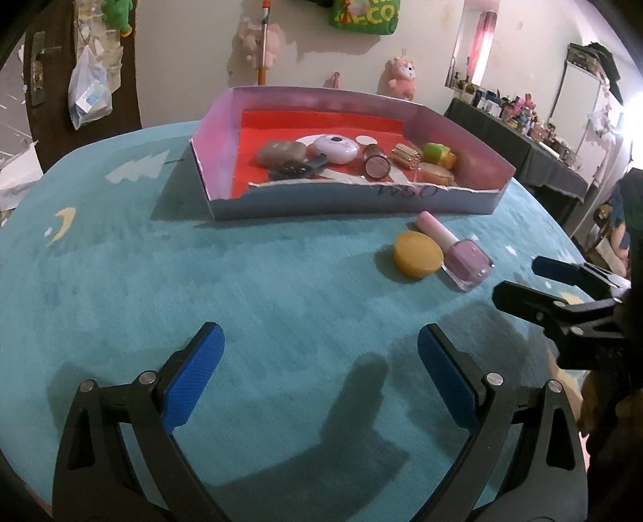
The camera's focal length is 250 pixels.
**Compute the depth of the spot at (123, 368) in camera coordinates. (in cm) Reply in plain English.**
Around 9.6 centimeters.

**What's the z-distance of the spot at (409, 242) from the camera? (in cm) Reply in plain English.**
Maybe 16.8 centimeters.

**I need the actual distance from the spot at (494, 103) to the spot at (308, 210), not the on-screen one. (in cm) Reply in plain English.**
It comes to 173.1 centimeters.

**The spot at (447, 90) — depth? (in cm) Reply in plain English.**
Depth: 113.0 centimeters.

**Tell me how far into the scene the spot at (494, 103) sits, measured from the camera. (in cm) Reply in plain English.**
It's 107.2 centimeters away.

